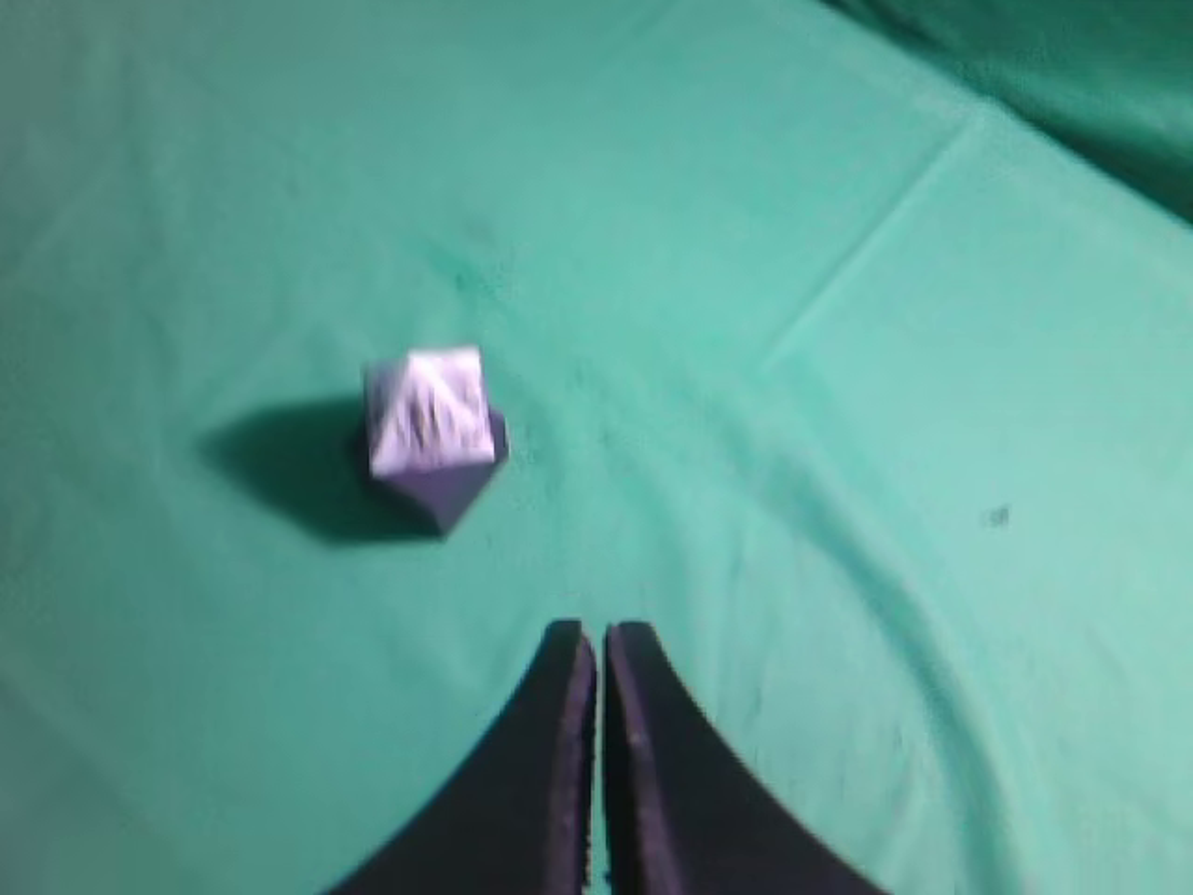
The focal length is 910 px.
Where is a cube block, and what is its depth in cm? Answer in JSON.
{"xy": [448, 491], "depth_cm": 45.5}
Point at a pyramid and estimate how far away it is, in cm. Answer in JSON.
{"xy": [433, 414], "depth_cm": 43.3}
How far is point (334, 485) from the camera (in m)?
0.494
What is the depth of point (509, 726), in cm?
8.8
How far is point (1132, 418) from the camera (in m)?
0.543
